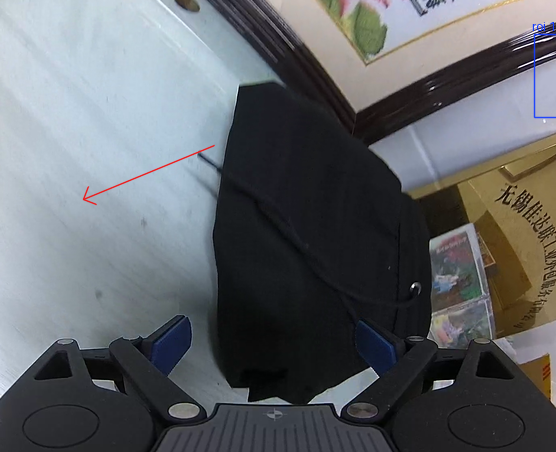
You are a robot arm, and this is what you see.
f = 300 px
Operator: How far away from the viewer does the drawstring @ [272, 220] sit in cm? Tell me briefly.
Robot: Estimated at 20.1 centimetres.
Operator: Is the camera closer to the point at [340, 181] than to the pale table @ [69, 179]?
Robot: No.
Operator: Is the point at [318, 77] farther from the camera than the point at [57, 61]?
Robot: Yes.
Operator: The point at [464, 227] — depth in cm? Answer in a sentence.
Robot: It's about 37.9 centimetres away.
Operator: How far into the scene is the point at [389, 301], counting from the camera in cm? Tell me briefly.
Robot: 27.0 centimetres from the camera.
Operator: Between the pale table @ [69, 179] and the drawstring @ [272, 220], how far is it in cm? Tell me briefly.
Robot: Estimated: 13.2 centimetres.
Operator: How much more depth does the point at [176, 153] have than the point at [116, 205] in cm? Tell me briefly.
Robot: Approximately 4.5 centimetres.
